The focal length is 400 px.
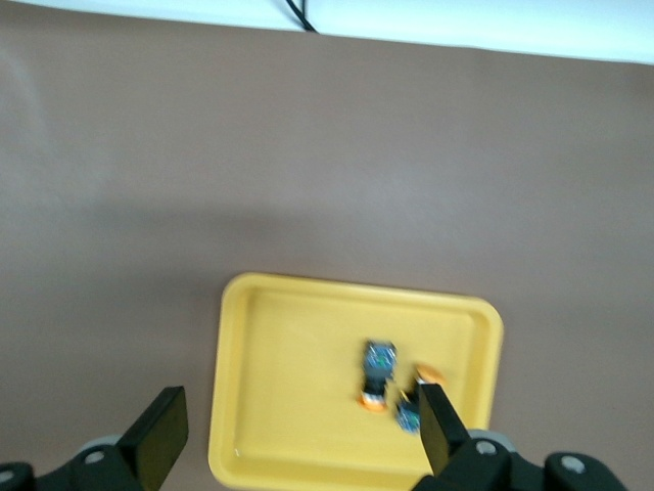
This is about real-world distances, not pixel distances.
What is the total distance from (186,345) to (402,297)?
0.273 metres

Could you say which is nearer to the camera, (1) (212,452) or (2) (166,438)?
(2) (166,438)

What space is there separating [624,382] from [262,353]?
18.27 inches

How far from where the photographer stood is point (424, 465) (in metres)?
0.509

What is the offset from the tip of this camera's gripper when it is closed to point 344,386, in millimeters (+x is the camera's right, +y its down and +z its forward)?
(30, 116, 336)

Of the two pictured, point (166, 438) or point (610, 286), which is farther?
point (610, 286)

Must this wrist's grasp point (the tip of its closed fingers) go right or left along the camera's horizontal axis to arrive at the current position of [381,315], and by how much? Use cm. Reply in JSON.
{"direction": "right", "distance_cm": 7.6}

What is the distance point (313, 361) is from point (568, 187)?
0.381 metres

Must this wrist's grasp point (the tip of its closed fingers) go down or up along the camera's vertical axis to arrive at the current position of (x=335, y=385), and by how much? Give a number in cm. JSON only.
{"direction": "down", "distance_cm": 11.4}

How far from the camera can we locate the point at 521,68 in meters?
0.469

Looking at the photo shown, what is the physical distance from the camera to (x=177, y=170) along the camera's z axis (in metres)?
0.474

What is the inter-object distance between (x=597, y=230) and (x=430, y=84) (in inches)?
10.77

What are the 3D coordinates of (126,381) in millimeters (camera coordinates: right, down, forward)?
(-257, 169, 495)

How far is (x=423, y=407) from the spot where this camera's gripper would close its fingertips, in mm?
50

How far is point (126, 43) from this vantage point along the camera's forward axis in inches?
18.19

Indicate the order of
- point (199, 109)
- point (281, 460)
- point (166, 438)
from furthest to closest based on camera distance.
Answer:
1. point (281, 460)
2. point (199, 109)
3. point (166, 438)

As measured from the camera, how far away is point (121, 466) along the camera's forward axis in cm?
9.9

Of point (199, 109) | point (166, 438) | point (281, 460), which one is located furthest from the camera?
point (281, 460)

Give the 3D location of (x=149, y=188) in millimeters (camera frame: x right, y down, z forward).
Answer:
(-217, -71, 476)

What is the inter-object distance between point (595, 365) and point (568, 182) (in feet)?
0.772

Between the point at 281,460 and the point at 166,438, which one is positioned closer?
the point at 166,438

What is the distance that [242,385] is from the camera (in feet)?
1.630

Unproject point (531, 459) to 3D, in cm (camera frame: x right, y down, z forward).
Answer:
(26.3, 27.6, 50.9)

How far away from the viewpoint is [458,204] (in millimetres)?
481

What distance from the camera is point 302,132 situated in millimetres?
472

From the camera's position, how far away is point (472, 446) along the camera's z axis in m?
0.105

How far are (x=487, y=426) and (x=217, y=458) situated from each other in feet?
1.125
